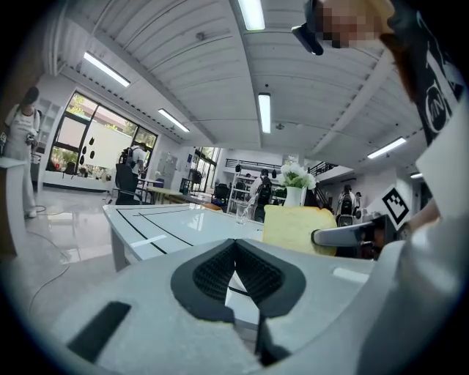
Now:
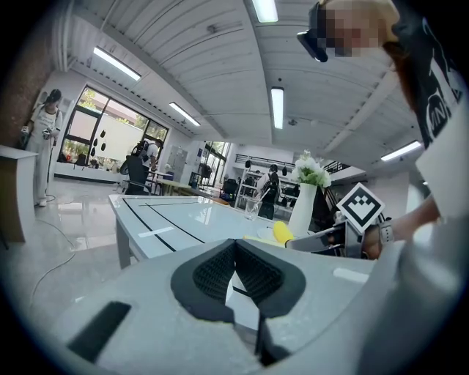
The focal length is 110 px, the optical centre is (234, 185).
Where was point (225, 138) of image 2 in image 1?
[214, 143]
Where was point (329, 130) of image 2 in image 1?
[315, 132]
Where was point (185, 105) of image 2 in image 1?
[174, 112]
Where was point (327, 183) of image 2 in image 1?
[312, 185]
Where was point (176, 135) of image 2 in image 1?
[166, 142]
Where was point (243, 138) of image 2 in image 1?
[233, 142]
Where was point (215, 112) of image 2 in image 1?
[204, 118]
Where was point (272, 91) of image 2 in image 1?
[260, 96]
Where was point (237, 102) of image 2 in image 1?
[226, 108]
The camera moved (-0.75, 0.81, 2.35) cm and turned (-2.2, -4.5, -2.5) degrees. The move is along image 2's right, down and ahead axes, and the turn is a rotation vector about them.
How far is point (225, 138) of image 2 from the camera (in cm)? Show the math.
In image 1: (214, 143)
Lens distortion: small
Without the rotation = (214, 143) rotated by (2.2, 4.5, 2.5) degrees = (225, 138)
Shift in x = 225 − 225 = 0 px, too small to triangulate
Estimated depth ≈ 440.6 cm
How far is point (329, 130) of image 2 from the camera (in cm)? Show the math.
In image 1: (315, 132)
Lens distortion: too large to triangulate
Estimated depth ≈ 225.1 cm
